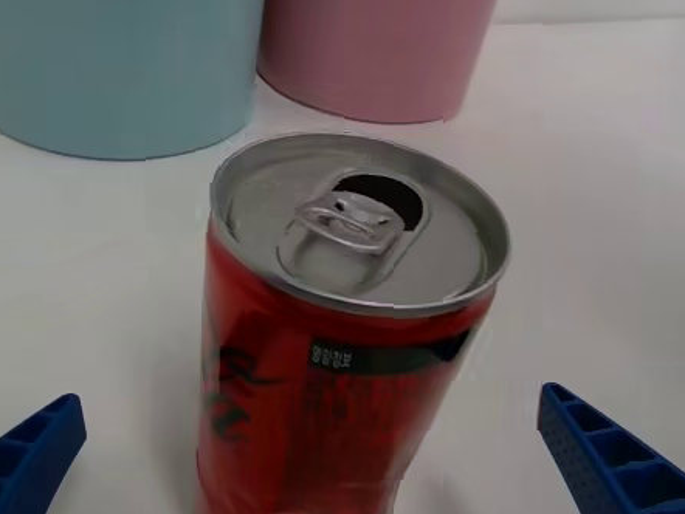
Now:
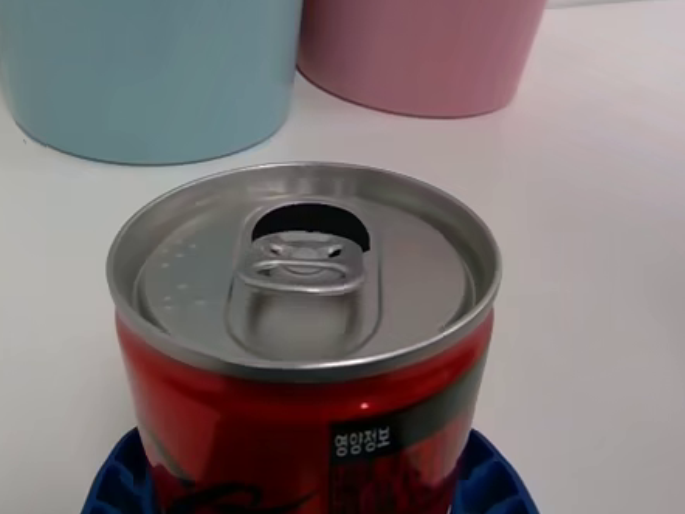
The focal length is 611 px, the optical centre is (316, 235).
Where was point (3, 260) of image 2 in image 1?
out of view
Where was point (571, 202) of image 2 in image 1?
[509, 200]
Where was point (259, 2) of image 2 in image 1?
[223, 8]
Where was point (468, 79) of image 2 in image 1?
[418, 87]
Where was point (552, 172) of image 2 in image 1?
[493, 174]
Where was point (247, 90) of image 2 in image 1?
[210, 91]
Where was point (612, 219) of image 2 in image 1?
[546, 215]
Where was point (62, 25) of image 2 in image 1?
[35, 23]
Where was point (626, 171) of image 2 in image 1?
[561, 174]
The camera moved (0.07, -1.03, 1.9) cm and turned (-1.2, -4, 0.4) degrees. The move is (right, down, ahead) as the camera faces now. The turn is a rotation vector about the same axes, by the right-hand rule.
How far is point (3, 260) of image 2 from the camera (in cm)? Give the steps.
Match in image 1: out of view, so can't triangulate
Depth ≈ 22.9 cm
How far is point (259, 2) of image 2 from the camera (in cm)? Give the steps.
Match in image 1: (223, 8)
Lens distortion: small
Without the rotation = (223, 8) rotated by (1.2, 4, -0.4) degrees = (264, -4)
Disparity in y = -4 − 2 = -6 px, too small to triangulate
Depth ≈ 27.0 cm
